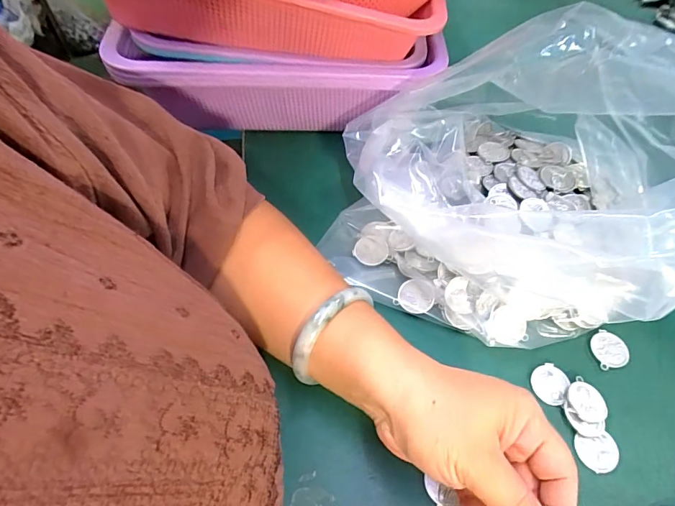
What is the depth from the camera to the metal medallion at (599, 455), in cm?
28.8
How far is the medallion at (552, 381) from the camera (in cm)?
31.4
